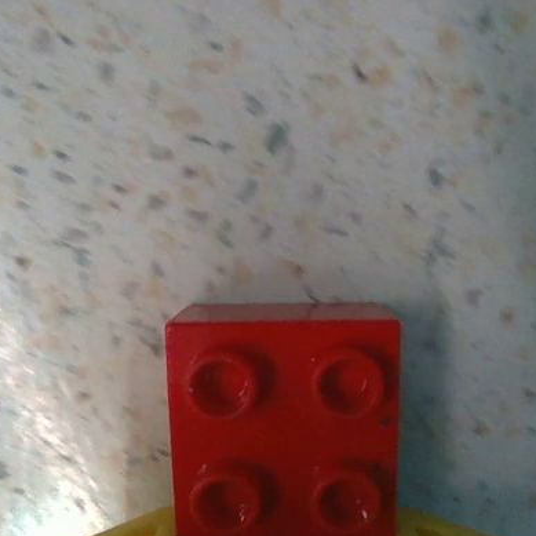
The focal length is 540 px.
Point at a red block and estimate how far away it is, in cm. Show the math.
Location: (284, 392)
Endpoints: (174, 482), (396, 482)
Size in the image = 396 − 174 = 222 px
True size ≈ 3.1 cm
Distance = focal length × true size ÷ size in the image = 540 × 3.1 ÷ 222 = 7.5 cm
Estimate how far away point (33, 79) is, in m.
0.082
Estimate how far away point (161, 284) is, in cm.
8.9
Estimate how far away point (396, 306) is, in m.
0.091
